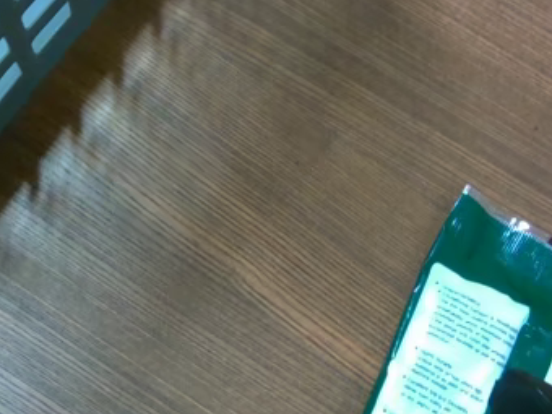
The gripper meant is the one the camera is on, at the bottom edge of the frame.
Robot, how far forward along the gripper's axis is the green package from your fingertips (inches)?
5.8 inches more.
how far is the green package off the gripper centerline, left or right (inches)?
Probably 5.9 inches to the right.
